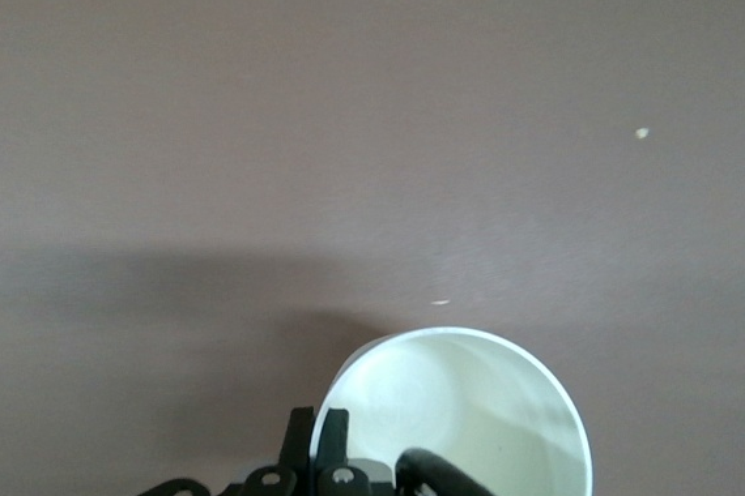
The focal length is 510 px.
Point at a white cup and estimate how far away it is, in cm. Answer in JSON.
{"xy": [459, 393], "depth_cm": 20.0}
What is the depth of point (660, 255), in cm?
23.5
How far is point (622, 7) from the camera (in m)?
0.243
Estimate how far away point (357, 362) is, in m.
0.156
